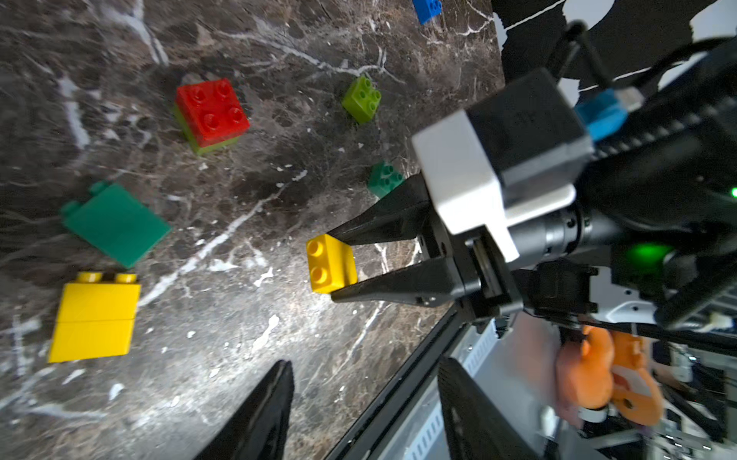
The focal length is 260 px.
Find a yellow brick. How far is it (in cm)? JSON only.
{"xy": [331, 262], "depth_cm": 15.8}
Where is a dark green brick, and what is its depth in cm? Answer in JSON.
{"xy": [116, 224], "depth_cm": 15.2}
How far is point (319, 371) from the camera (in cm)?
25.1
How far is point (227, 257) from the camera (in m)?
0.204
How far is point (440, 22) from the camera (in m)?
0.412
